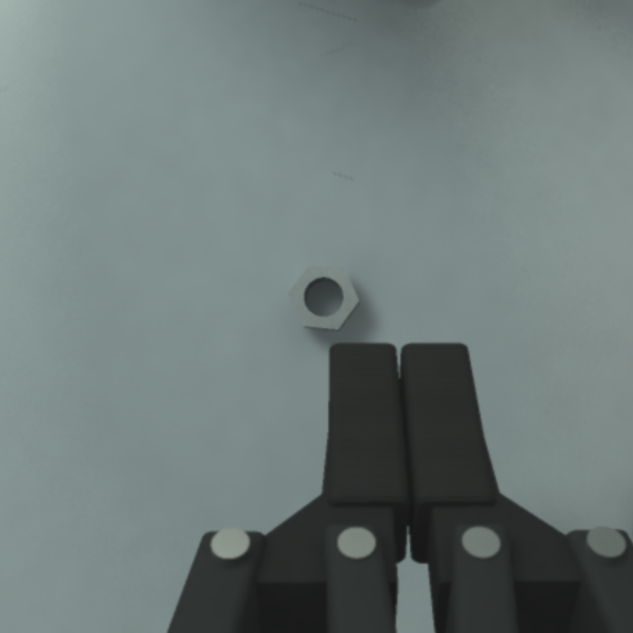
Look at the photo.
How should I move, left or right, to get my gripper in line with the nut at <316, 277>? I'd say left.
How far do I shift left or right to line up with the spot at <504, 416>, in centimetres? It comes to 2.5cm right.
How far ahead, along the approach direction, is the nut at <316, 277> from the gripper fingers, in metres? Estimated 0.044m.
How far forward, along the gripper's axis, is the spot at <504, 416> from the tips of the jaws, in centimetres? That'd be 2.8cm.
